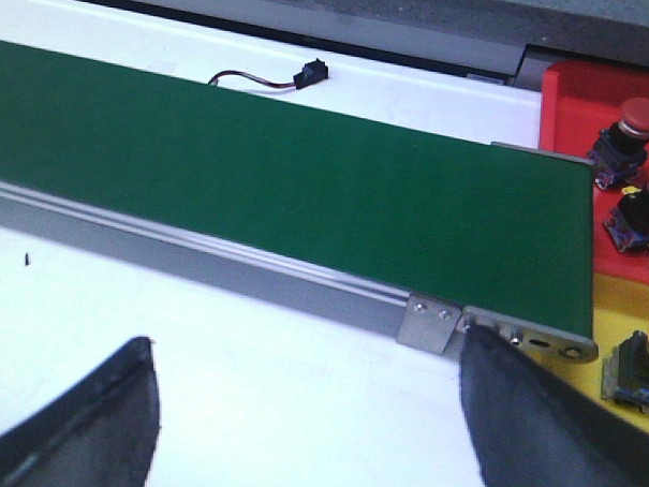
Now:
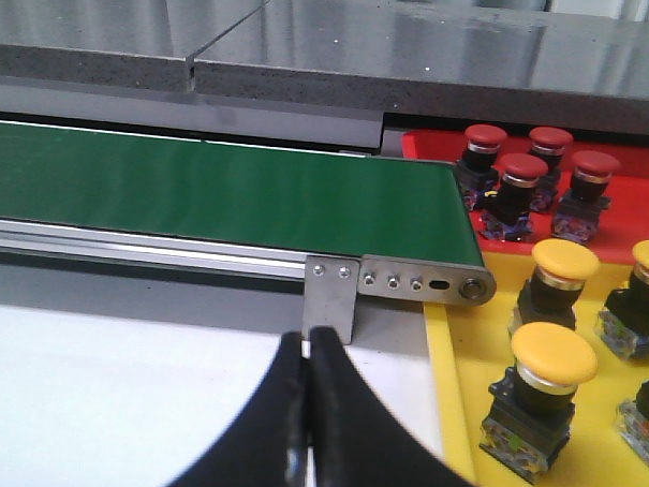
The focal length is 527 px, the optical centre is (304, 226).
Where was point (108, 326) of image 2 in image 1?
[227, 303]
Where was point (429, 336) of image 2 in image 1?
hidden
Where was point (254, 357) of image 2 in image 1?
[350, 357]
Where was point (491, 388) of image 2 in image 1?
hidden
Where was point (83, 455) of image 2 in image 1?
[209, 436]
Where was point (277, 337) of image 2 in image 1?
[372, 336]
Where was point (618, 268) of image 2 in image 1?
out of view
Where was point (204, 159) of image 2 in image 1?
[319, 136]
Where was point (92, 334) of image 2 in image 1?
[214, 310]
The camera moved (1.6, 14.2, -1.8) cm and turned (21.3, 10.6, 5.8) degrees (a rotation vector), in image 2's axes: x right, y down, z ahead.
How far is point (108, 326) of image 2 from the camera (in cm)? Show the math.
Same point in image 1: (227, 303)
Lens distortion: small
Without the rotation = (227, 303) rotated by (-21.3, -10.6, -5.8) degrees = (124, 551)
Shift in y = 551 - 326 = 225 px
Pixels from centre = 551 - 226 = 325 px
Depth = (focal length * move down - pixels from centre * move ahead) / shift = (527 * 14.2 - 325 * (-1.8)) / 225 = (7483.4 - (-585)) / 225 = 8068.4 / 225 = 35.9 cm
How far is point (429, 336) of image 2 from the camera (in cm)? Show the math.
Same point in image 1: hidden, so can't triangulate
Depth ≈ 32.1 cm
